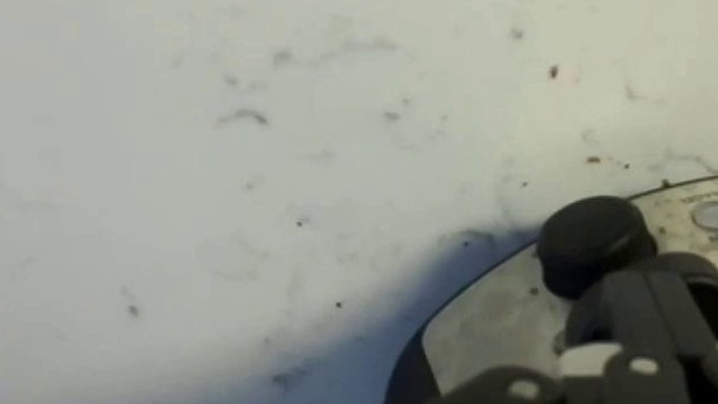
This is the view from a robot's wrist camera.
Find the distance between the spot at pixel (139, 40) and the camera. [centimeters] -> 21 cm.
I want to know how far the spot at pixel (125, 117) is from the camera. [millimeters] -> 218 mm.
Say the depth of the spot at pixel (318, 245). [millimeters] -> 239 mm.
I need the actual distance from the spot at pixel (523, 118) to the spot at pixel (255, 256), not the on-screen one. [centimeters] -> 8 cm.
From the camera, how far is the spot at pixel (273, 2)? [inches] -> 8 in.
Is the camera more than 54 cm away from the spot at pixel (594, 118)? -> No.
